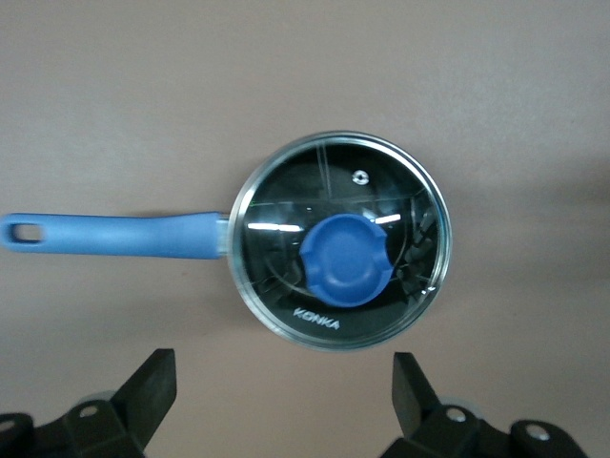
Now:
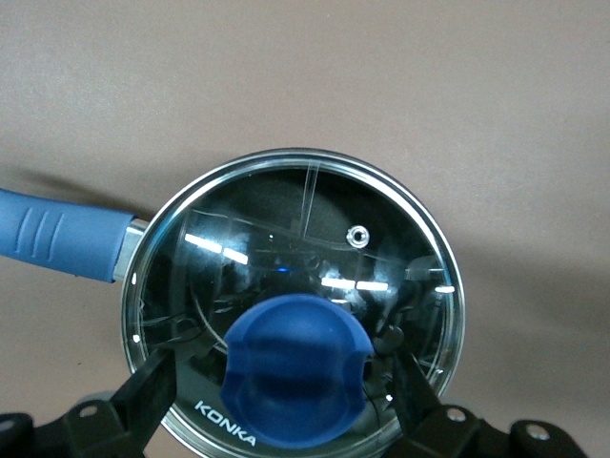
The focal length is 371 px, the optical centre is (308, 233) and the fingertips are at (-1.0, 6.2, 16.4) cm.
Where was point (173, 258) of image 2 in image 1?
[248, 243]
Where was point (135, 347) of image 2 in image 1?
[249, 288]
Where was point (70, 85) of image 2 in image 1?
[143, 147]
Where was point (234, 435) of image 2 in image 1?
[323, 325]
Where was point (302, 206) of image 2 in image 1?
[322, 177]
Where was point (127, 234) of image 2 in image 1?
[217, 224]
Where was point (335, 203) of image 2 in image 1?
[343, 167]
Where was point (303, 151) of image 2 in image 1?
[310, 137]
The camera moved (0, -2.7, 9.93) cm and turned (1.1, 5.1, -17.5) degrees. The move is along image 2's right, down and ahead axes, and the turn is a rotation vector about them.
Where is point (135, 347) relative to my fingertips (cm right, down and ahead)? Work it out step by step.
Same point in image 1: (249, 288)
Lens distortion: small
With the camera's turn undone = (249, 288) rotated by (-1.1, -5.1, 17.5) degrees = (200, 271)
Parallax in y = 271 - 347 = -76 px
Pixels from centre = 271 - 233 = 38 px
Depth = (focal length · move down - pixels from centre · move ahead) / parallax = (371 · (-2.7) - 38 · 9.93) / (-76) = (-1001.7 - 377.34) / (-76) = -1379.04 / (-76) = 18.1 cm
Right of the camera = (x - centre x) · depth / focal length = (135 - 308) · 18.1 / 371 = -8.4 cm
Down from the camera = (y - centre y) · depth / focal length = (347 - 233) · 18.1 / 371 = 5.6 cm
From the fingertips = (right, down, depth) - fingertips = (-8.4, 5.6, 18.1) - (-1.0, 6.2, 16.4) = (-7.4, -0.6, 1.7) cm
Is that point where the fingertips would close? no
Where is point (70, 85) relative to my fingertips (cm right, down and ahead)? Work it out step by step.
Same point in image 1: (143, 147)
Lens distortion: small
With the camera's turn undone = (143, 147) rotated by (-1.1, -5.1, 17.5) degrees = (138, 99)
Parallax in x = 138 - 70 = 68 px
Pixels from centre = 138 - 308 = -170 px
Depth = (focal length · move right - pixels from centre · move ahead) / parallax = (371 · 0 - (-170) · 9.93) / 68 = (0 - (-1688.1)) / 68 = 1688.1 / 68 = 24.8 cm
Right of the camera ≈ -16.1 cm
Down from the camera ≈ -10.0 cm
From the fingertips = (right, down, depth) - fingertips = (-16.1, -10.0, 24.8) - (-1.0, 6.2, 16.4) = (-15.1, -16.2, 8.4) cm
Is that point where the fingertips would close? no
